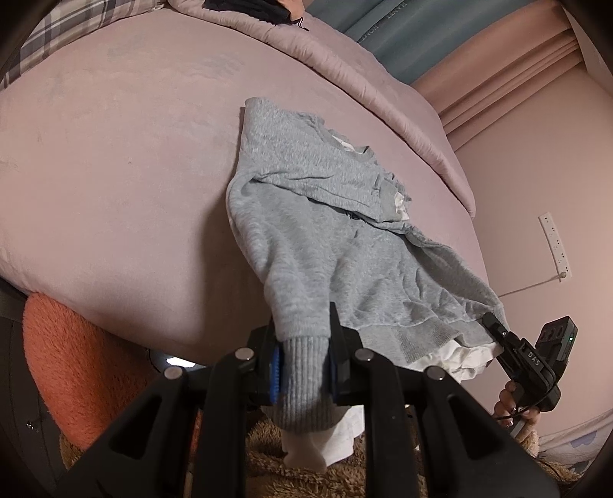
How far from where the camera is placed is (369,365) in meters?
0.072

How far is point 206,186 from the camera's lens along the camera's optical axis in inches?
9.12

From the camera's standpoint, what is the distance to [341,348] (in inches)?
3.32

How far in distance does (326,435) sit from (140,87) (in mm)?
428

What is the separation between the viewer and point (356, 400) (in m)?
0.067

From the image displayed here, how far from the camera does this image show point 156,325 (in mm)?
155

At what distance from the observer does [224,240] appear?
22.2 cm

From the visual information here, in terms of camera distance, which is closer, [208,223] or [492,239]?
[208,223]

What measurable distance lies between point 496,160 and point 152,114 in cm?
187.1

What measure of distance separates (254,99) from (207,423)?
0.366 metres

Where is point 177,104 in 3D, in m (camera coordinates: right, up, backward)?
(-0.183, 0.205, -0.245)

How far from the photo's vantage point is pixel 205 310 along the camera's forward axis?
186mm

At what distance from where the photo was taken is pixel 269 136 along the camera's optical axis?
28.2cm

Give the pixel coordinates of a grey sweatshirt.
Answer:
[326, 245]

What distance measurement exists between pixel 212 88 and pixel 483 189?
66.34 inches

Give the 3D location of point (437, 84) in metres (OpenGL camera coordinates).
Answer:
(0.853, 1.093, -1.078)

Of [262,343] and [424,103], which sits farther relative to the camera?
[424,103]

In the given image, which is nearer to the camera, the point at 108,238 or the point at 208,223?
the point at 108,238
